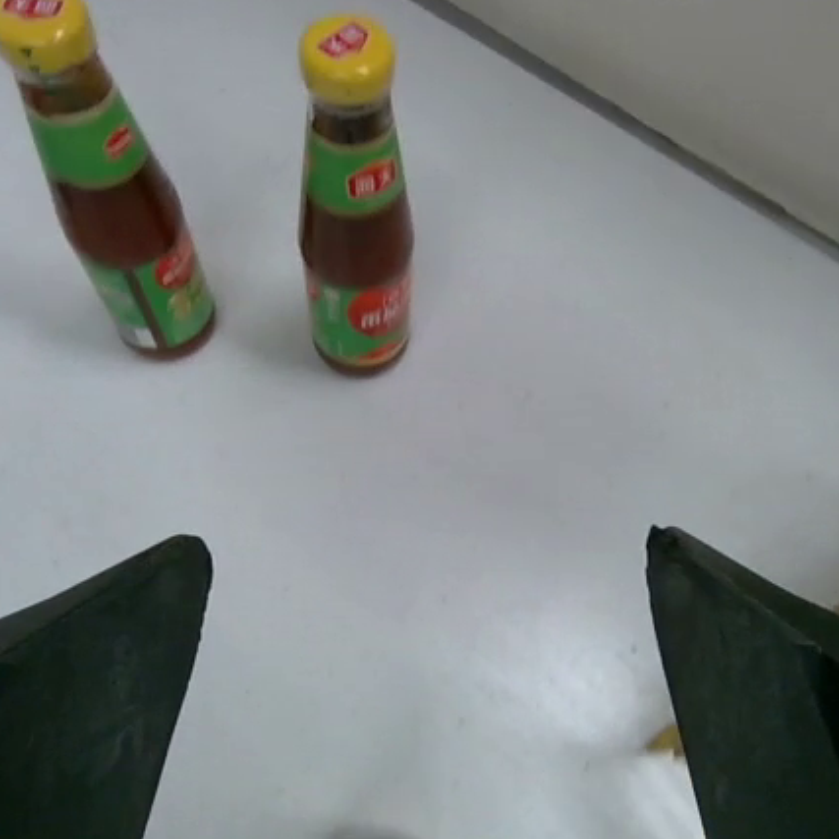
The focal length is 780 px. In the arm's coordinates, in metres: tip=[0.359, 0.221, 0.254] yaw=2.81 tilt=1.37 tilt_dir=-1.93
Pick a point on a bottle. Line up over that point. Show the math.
Bottle: pixel (120, 215)
Going straight down, the gripper lands at: (394, 732)
Gap right in the picture ≈ -0.122 m
Gap up in the picture ≈ 0.186 m
Picture right, in the arm's axes = (cos(yaw), sin(yaw)) = (cos(2.81), sin(2.81)) = (-0.946, 0.326)
Picture up, in the arm's axes = (-sin(yaw), cos(yaw)) = (-0.326, -0.946)
Move = gap right * picture right + gap up * picture up = -0.122 * (-0.946, 0.326) + 0.186 * (-0.326, -0.946) = (0.055, -0.216) m
Target = tip + move = (0.359, 0.221) + (0.055, -0.216) = (0.414, 0.005) m
Distance to move = sqrt(0.055^2 + (-0.216)^2) = 0.223 m
Lined up to begin with (within 0.02 m)? 0.223 >= 0.02, so no
